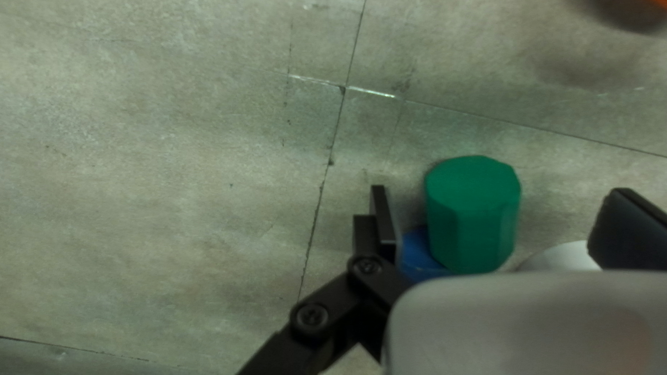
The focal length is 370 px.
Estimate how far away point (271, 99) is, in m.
0.16
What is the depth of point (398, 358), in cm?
6.8
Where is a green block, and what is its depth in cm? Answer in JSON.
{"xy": [473, 215], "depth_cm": 14.6}
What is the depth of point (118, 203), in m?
0.21
